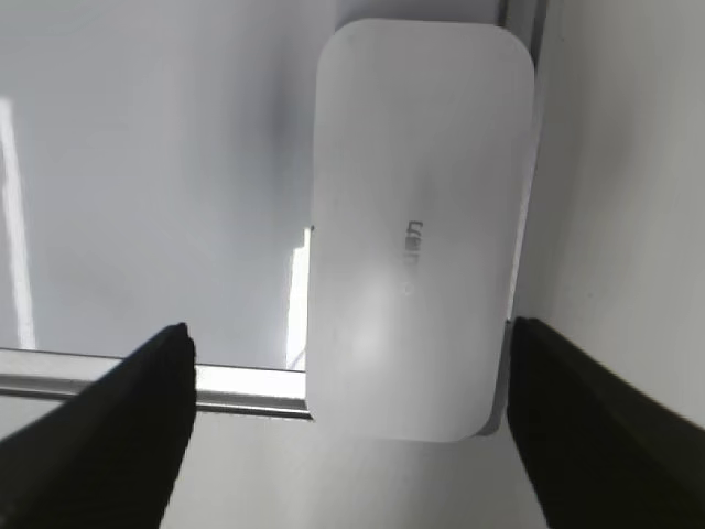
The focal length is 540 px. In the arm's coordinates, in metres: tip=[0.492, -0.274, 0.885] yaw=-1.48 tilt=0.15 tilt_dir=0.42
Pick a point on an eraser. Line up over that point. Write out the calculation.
Eraser: at (413, 165)
Going straight down, the gripper lands at: (354, 282)
Offset right in the picture ≈ 0.017 m
Offset up in the picture ≈ 0.036 m
Picture right, in the arm's axes = (cos(yaw), sin(yaw)) = (cos(-1.48), sin(-1.48)) = (0.091, -0.996)
Picture up, in the arm's axes = (-sin(yaw), cos(yaw)) = (0.996, 0.091)
Move = offset right × picture right + offset up × picture up = 0.017 × (0.091, -0.996) + 0.036 × (0.996, 0.091) = (0.037, -0.014) m
Target = tip + move = (0.492, -0.274) + (0.037, -0.014) = (0.529, -0.288) m
Distance to move = √(0.037² + (-0.014)²) = 0.040 m
Already lined up (within 0.02 m)? 0.040 ≥ 0.02, so no
